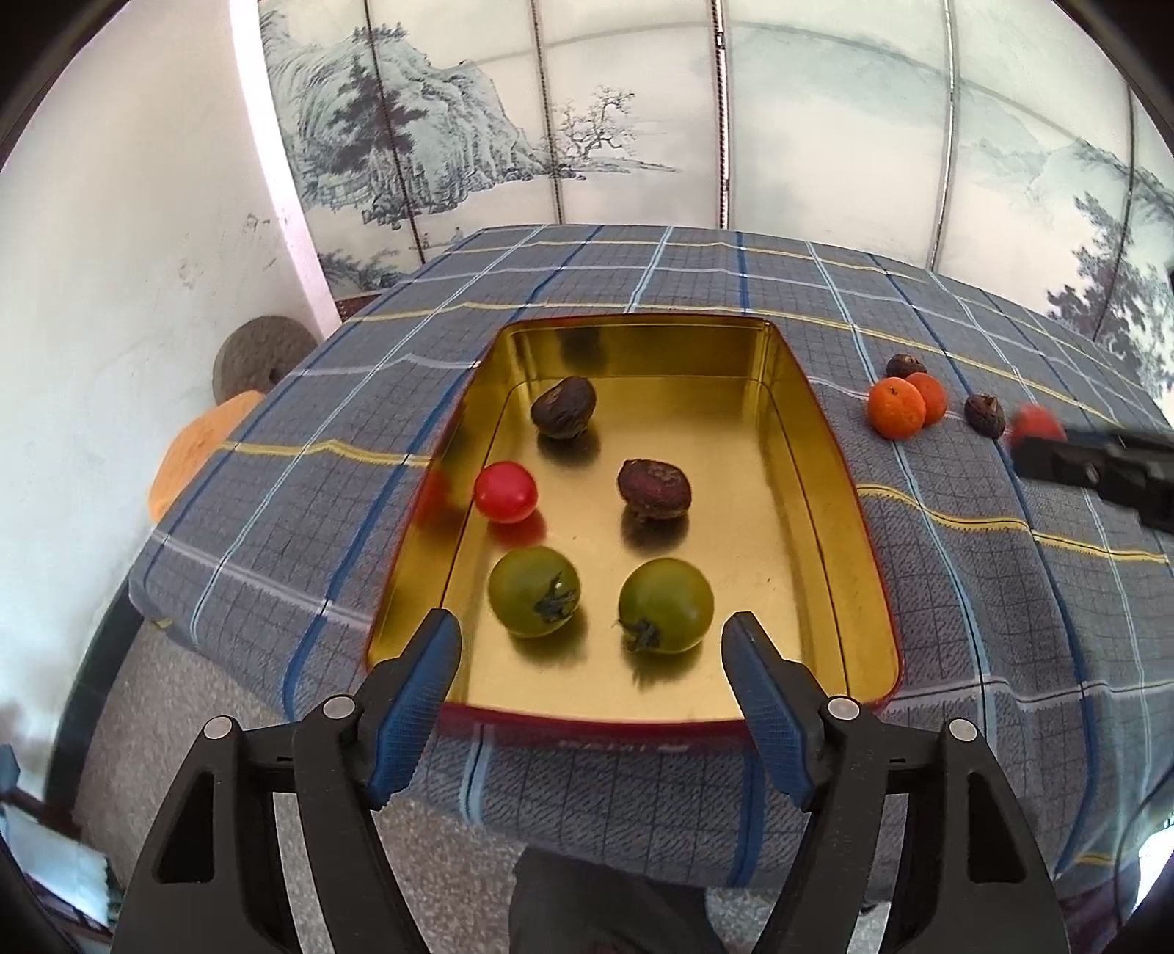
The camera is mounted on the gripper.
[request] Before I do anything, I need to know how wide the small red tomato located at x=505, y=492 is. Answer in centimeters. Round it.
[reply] about 3 cm
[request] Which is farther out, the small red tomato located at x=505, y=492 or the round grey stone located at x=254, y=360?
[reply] the round grey stone
